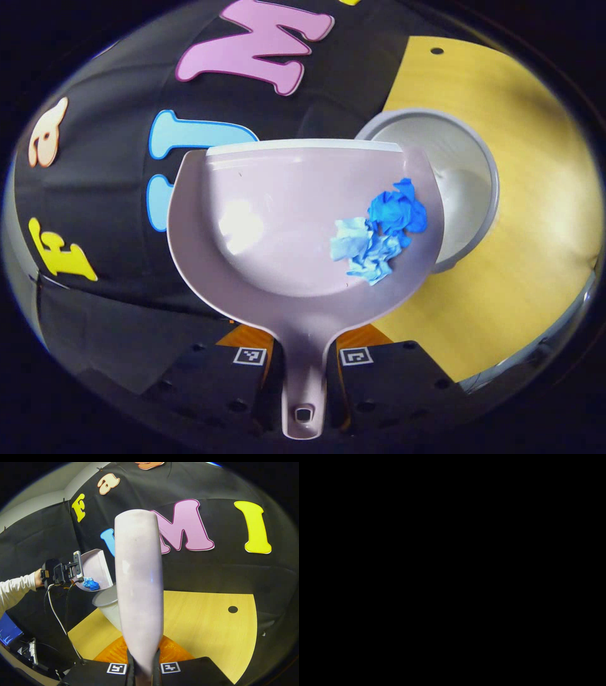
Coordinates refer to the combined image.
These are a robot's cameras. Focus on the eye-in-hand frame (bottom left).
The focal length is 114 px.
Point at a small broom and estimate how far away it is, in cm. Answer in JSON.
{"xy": [140, 591], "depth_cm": 8.5}
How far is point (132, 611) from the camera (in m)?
0.088
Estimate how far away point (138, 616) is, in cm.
8.8
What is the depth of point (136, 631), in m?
0.089
